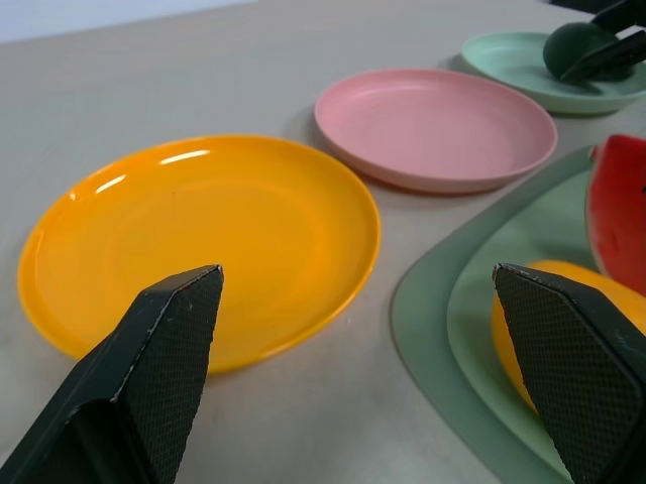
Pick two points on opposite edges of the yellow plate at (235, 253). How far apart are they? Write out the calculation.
Real span ~ 19.3 cm
Endpoints: (30, 234), (371, 267)
Apparent span = sqrt((371 - 30)**2 + (267 - 234)**2) = 343 px
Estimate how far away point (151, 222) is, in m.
0.254
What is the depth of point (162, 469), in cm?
6.6
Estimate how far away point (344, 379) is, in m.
0.179
